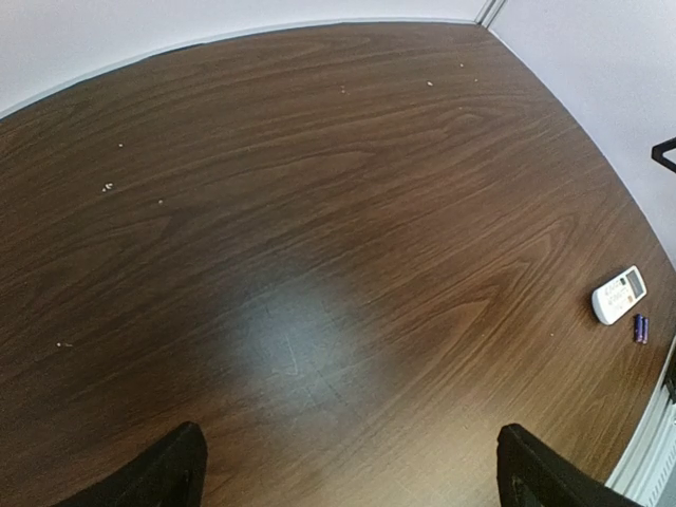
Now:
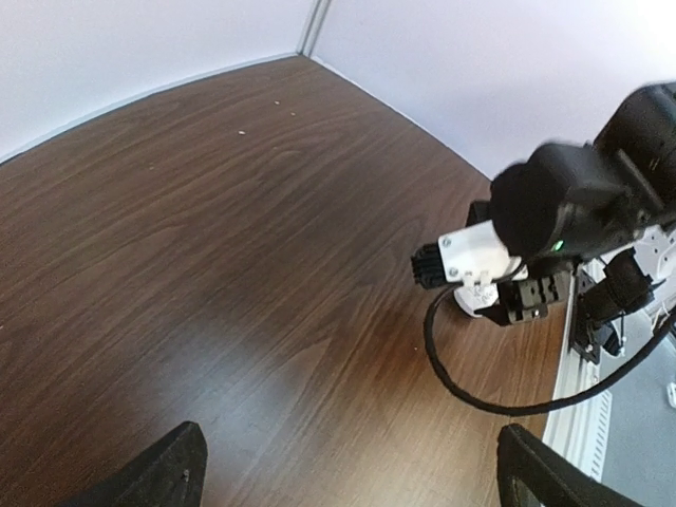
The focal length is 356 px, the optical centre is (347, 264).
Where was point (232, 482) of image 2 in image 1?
[371, 411]
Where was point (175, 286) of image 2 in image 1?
[359, 209]
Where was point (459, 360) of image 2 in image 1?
[582, 358]
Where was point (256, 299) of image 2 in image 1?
[431, 243]
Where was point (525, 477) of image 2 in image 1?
on the gripper
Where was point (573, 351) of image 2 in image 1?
[665, 388]
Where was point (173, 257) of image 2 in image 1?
[360, 180]
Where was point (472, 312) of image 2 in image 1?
[602, 317]
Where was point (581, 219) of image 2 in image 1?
moved
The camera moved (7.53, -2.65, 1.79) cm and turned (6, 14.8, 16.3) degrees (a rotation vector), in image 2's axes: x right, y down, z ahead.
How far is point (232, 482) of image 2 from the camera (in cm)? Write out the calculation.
Same point in image 1: (371, 411)
Lens distortion: too large to triangulate
Depth ≈ 22.2 cm
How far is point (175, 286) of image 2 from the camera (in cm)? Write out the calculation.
Same point in image 1: (359, 209)
Lens distortion: too large to triangulate
Depth ≈ 29.6 cm
